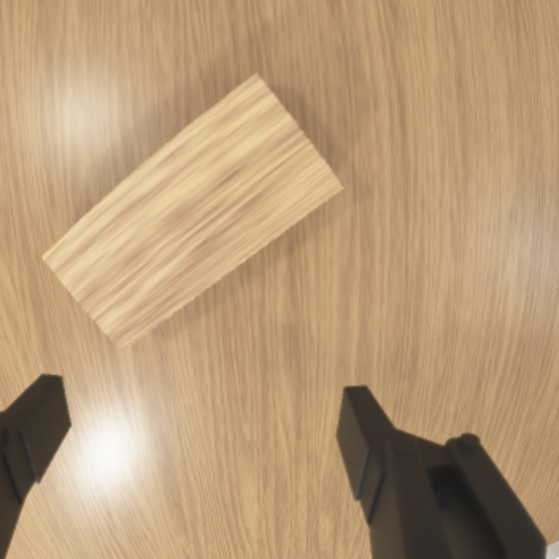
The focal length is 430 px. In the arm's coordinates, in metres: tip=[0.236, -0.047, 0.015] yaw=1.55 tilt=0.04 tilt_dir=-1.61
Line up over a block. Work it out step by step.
Block: at (192, 213)
Spot straight below the gripper: (228, 287)
Offset right in the image ≈ -0.012 m
Offset up in the image ≈ 0.040 m
Image right, in the arm's axes = (cos(yaw), sin(yaw)) = (cos(1.55), sin(1.55)) = (0.021, 1.000)
Image up, in the arm's axes = (-sin(yaw), cos(yaw)) = (-1.000, 0.021)
Move = offset right × image right + offset up × image up = -0.012 × (0.021, 1.000) + 0.040 × (-1.000, 0.021) = (-0.040, -0.011) m
Target = tip + move = (0.236, -0.047) + (-0.040, -0.011) = (0.196, -0.058) m
Distance to move = √((-0.040)² + (-0.011)²) = 0.041 m
Lined up already (within 0.02 m)? 0.041 ≥ 0.02, so no
